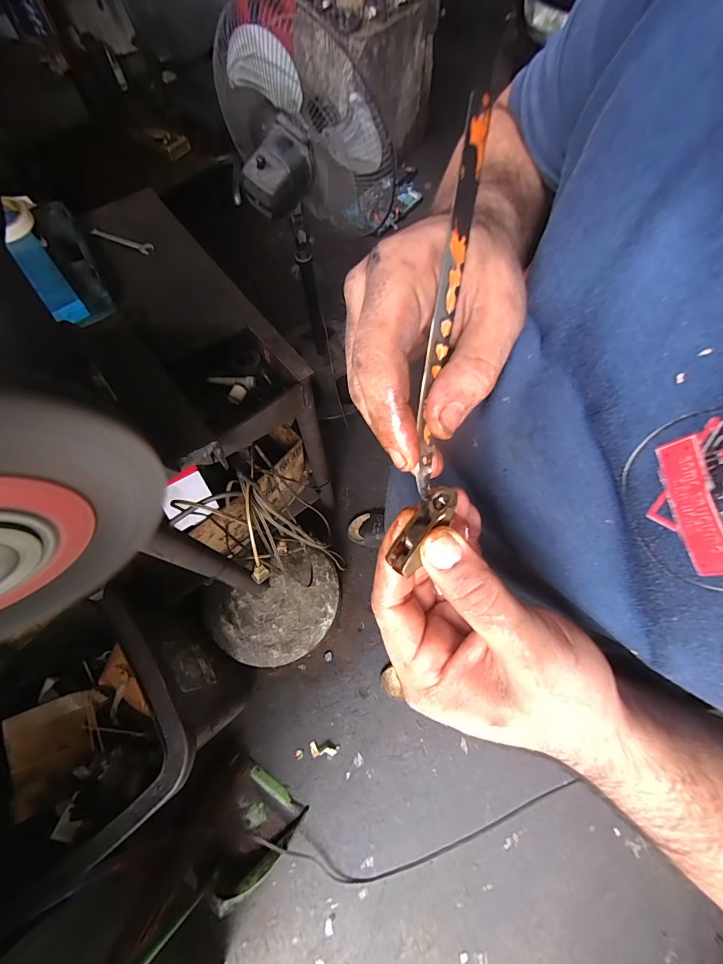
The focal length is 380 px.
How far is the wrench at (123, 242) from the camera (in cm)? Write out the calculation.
Edges: (90, 233), (154, 251)
True size across the view ≈ 13.3 cm
Apparent size = √((154 − 90)² + (251 − 233)²) = 66 px
Distance from the camera = focal length × true size ÷ apparent size = 380 × 13.3 ÷ 66 = 76.6 cm
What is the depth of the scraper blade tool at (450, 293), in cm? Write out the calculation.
Edges: (483, 87), (416, 485)
True size across the view ≈ 16.5 cm
Apparent size = √((483 − 416)² + (485 − 87)²) = 404 px
Distance from the camera = focal length × true size ÷ apparent size = 380 × 16.5 ÷ 404 = 15.5 cm
